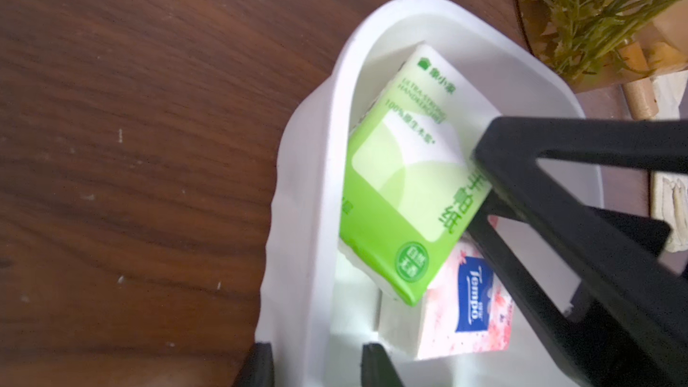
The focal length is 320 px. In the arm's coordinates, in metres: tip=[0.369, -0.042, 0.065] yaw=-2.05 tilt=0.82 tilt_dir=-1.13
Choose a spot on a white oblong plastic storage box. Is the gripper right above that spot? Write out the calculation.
White oblong plastic storage box: pixel (318, 297)
Spot straight below the gripper: (269, 316)
Offset right in the image ≈ -0.013 m, ignoring height (the point only appears right of the landing spot because of the viewpoint)
Offset up in the image ≈ 0.018 m
Image right, in the arm's axes = (cos(yaw), sin(yaw)) = (cos(-2.05), sin(-2.05)) = (-0.461, -0.887)
Image up, in the arm's axes = (-sin(yaw), cos(yaw)) = (0.887, -0.461)
Move = offset right * image right + offset up * image up = -0.013 * (-0.461, -0.887) + 0.018 * (0.887, -0.461) = (0.022, 0.003) m
Target = tip + move = (0.369, -0.042) + (0.022, 0.003) = (0.391, -0.039) m
Length of the move = sqrt(0.022^2 + 0.003^2) = 0.022 m
Lined up (within 0.02 m)? 0.022 >= 0.02, so no
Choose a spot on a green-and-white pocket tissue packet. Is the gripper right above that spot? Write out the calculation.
Green-and-white pocket tissue packet: pixel (416, 186)
Spot straight below the gripper: (269, 316)
Offset right in the image ≈ 0.026 m
Offset up in the image ≈ 0.045 m
Image right, in the arm's axes = (cos(yaw), sin(yaw)) = (cos(-2.05), sin(-2.05)) = (-0.461, -0.887)
Image up, in the arm's axes = (-sin(yaw), cos(yaw)) = (0.887, -0.461)
Move = offset right * image right + offset up * image up = 0.026 * (-0.461, -0.887) + 0.045 * (0.887, -0.461) = (0.028, -0.044) m
Target = tip + move = (0.369, -0.042) + (0.028, -0.044) = (0.397, -0.086) m
Length of the move = sqrt(0.028^2 + (-0.044)^2) = 0.052 m
Lined up (within 0.02 m)? 0.052 >= 0.02, so no
